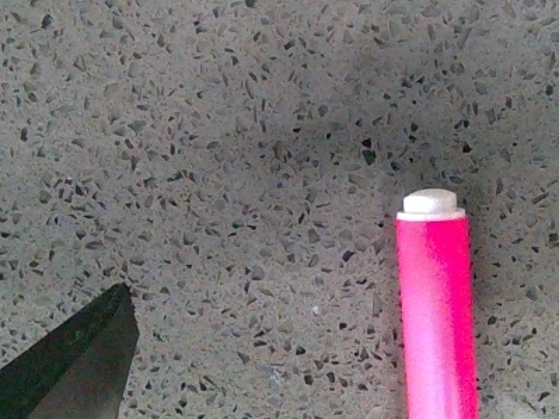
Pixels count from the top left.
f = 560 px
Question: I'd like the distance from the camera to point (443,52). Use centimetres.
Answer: about 12.3cm

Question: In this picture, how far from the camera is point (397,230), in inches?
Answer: about 4.8in

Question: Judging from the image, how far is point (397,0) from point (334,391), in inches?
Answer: about 3.6in

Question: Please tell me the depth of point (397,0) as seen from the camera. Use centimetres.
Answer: about 12.3cm

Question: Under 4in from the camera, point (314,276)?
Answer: no

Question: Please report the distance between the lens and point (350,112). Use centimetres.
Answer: about 12.6cm

